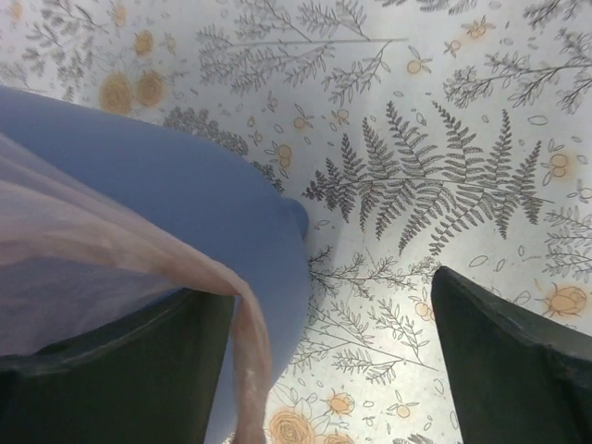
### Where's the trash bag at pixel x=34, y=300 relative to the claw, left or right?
left

